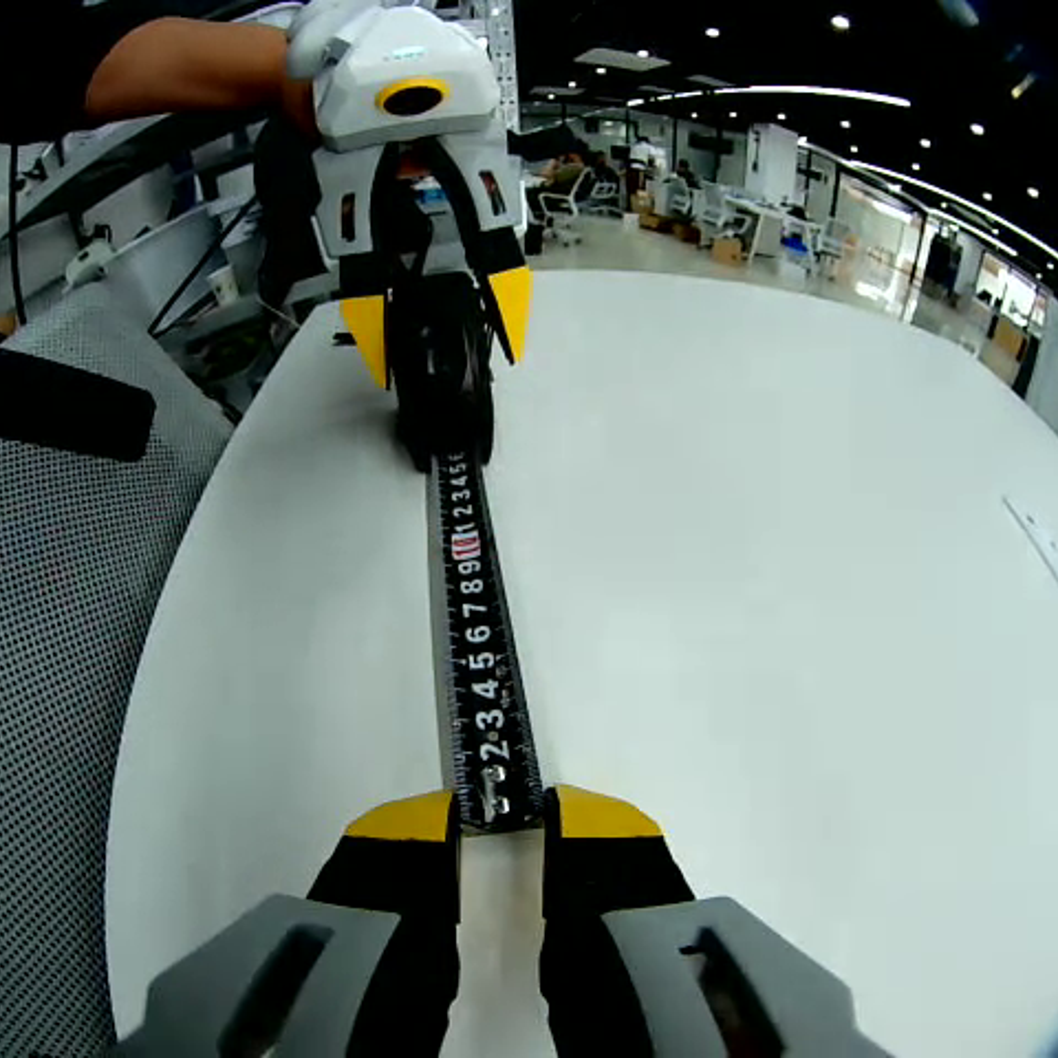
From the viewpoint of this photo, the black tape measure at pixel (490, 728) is 12.9 cm away.
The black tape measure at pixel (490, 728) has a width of 2.4 cm.
